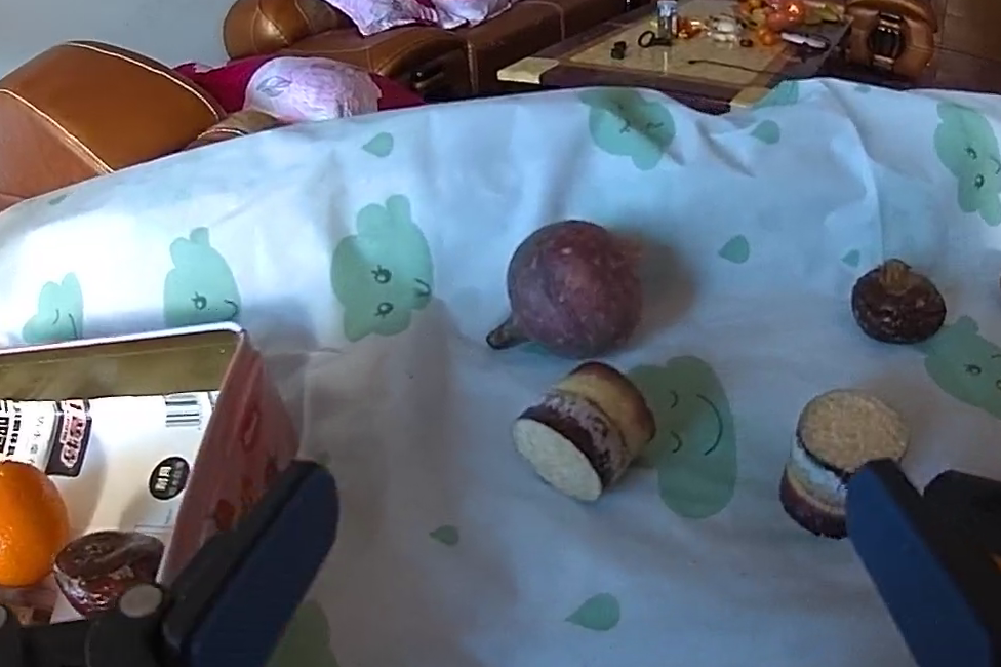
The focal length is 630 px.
**Would moving the gripper rightward in the image take it from the dark brown fruit at pixel <896, 306> toward the purple fruit at pixel <571, 278>?**
No

**From the viewpoint of someone standing in front of the camera but facing away from the lens, on which side, right or left, does the dark brown fruit at pixel <896, 306> sit relative to the purple fruit at pixel <571, 278>?**
Right

